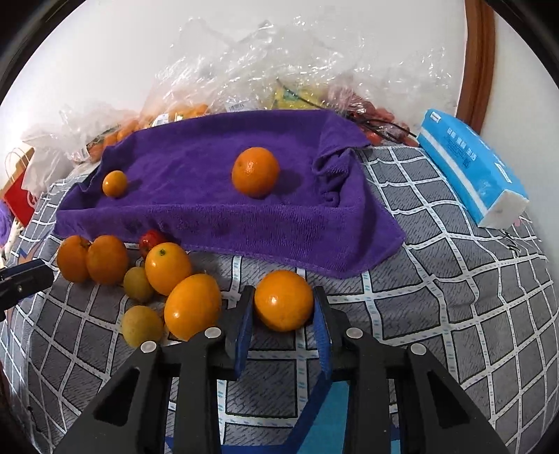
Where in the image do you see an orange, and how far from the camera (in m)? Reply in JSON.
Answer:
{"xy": [283, 300], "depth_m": 0.098}

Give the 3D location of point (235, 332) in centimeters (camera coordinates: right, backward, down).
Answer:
(-1.9, -7.8, 3.7)

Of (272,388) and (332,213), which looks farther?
(332,213)

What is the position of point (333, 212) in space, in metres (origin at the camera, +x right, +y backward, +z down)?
(0.029, -0.122, -0.015)

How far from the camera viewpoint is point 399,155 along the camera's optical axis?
22.1 cm

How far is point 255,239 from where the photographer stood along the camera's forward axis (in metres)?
0.134

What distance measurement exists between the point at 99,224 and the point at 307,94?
1.015ft

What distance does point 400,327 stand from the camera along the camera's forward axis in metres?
0.098

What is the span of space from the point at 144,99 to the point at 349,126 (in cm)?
45.7

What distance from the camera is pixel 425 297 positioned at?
106 millimetres

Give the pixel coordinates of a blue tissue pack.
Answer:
(472, 171)

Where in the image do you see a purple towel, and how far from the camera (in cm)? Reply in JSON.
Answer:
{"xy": [224, 196], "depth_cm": 18.7}

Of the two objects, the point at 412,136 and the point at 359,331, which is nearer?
the point at 359,331

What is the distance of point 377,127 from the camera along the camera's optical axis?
25.5 cm

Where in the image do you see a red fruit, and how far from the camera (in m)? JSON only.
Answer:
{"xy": [151, 238], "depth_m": 0.136}

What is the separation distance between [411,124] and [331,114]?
0.559 ft

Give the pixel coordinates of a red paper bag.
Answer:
[21,199]

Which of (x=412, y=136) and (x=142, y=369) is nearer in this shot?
(x=142, y=369)

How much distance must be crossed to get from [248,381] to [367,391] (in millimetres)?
70

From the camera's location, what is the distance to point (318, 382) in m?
0.092

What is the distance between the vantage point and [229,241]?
0.138 m

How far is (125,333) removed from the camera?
0.304 ft
